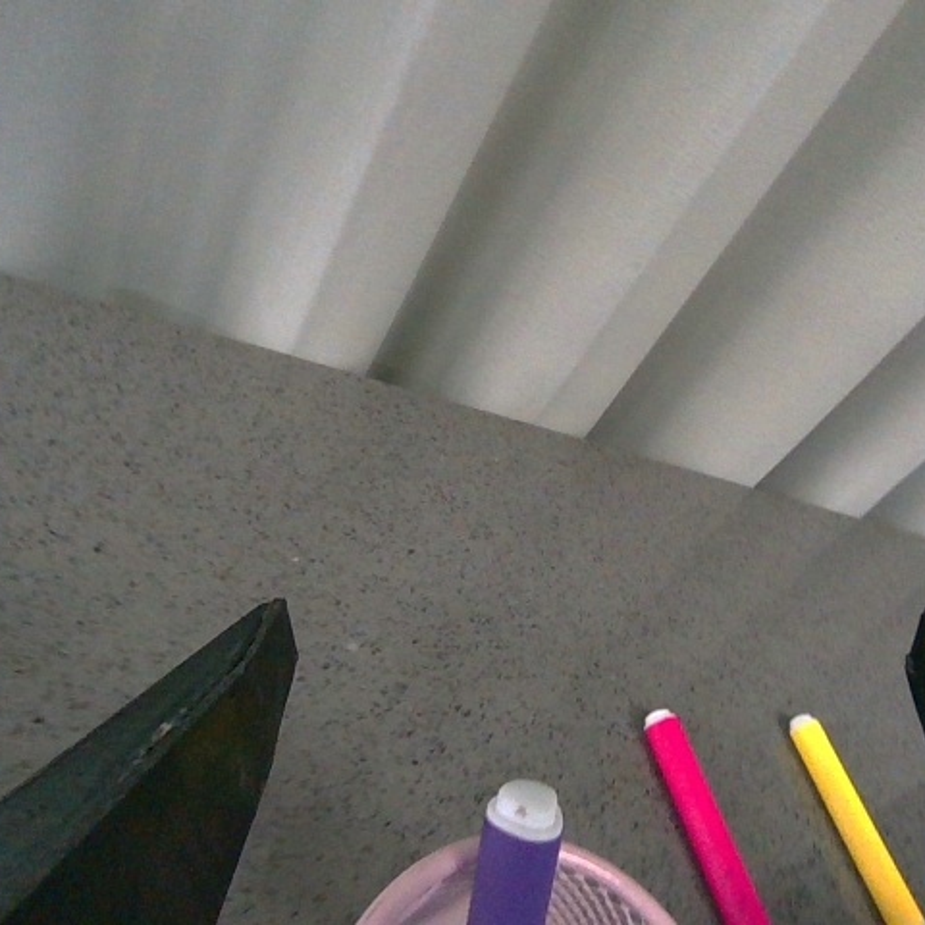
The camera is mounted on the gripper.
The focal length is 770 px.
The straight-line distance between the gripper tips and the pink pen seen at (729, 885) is 26.1 cm.
